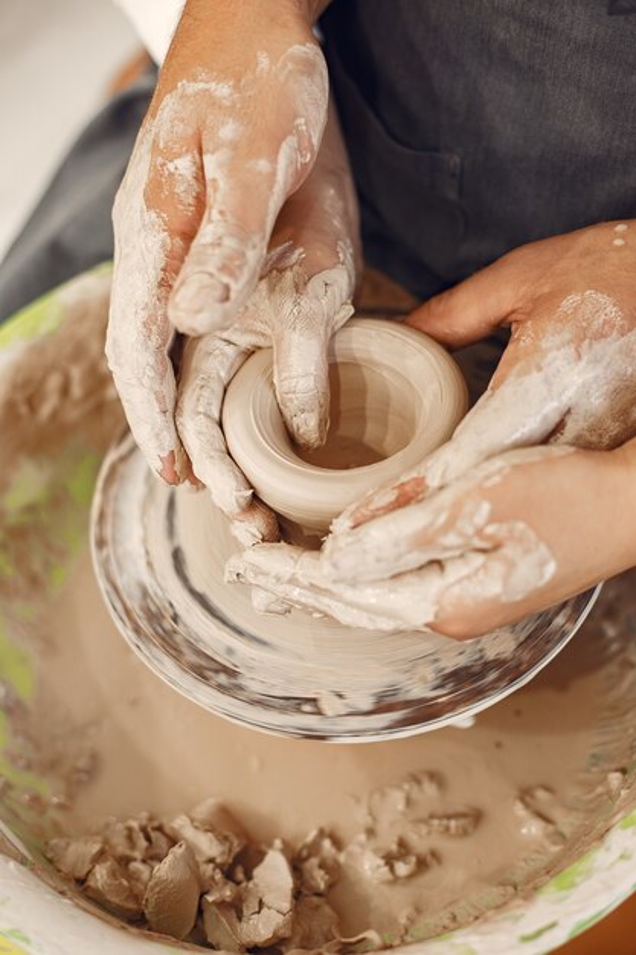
- For this image, determine the depth of the piece of broken clay located at 174,893.
- 66.6 centimeters
- Which lies at a shorter distance from the camera: the point at 331,575 or the point at 377,142?
- the point at 331,575
- How far back from the lens is the point at 458,315?
- 71.0 centimeters
- The point at 83,418 is how far from the camera?
- 86.5 centimeters
- Kindly provide the distance between the point at 83,418 and the piece of broken clay located at 174,893.
- 31.2 centimeters
